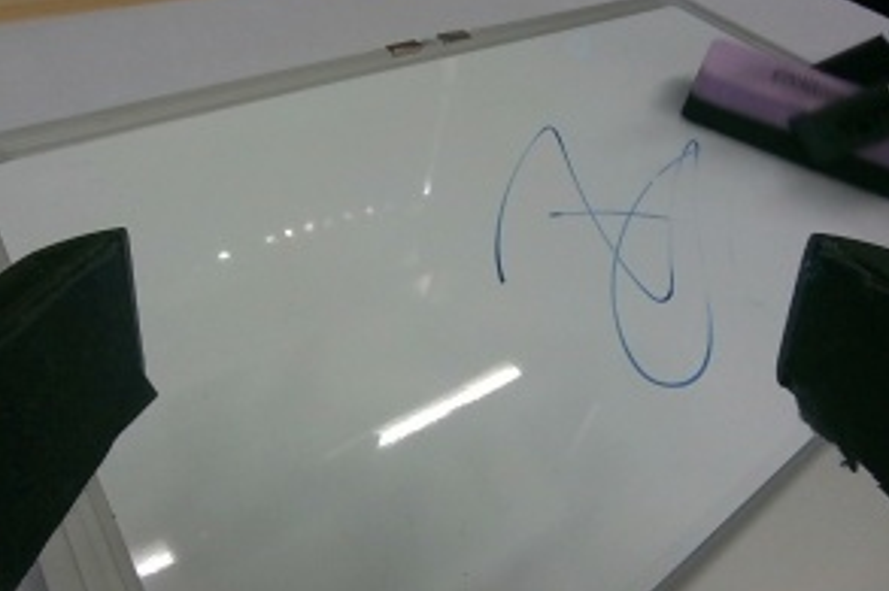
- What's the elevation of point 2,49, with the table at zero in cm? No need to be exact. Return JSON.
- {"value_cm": 0}
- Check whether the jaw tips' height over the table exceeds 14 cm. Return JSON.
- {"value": false}
